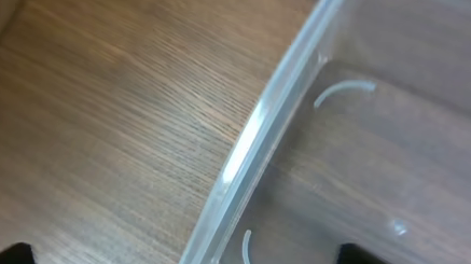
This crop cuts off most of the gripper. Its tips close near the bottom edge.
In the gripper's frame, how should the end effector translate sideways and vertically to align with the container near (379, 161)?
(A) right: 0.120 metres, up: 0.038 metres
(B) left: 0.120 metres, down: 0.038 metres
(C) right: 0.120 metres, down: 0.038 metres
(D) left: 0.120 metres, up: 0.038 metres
(C) right: 0.120 metres, down: 0.038 metres
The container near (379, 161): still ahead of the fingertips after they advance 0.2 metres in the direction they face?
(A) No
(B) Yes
(A) No
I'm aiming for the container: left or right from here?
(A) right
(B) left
(A) right
